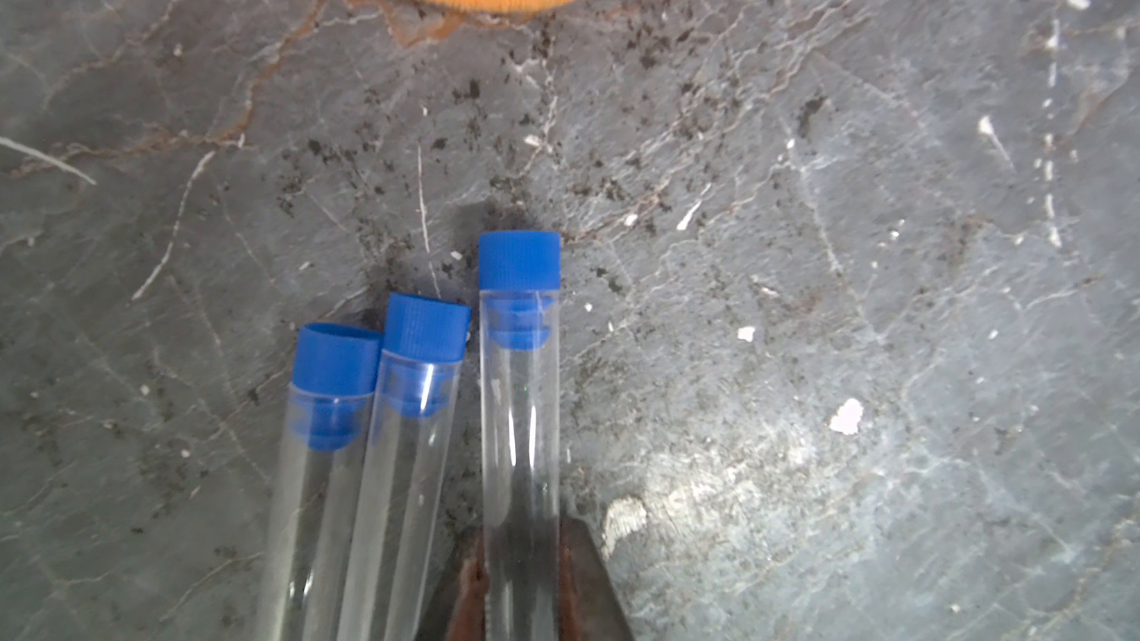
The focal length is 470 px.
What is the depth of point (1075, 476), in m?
0.100
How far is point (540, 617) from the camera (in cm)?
9.4
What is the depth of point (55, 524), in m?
0.095
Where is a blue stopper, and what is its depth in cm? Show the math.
Location: (517, 256)
Edges: (479, 260), (560, 260)
Span in pixels = 560 - 479 = 81 px
Real span ≈ 1.6 cm
Distance from the camera = focal length × real span / span in pixels = 470 × 1.6 / 81 = 9.3 cm
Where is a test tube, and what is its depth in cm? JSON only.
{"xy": [337, 354], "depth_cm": 8.6}
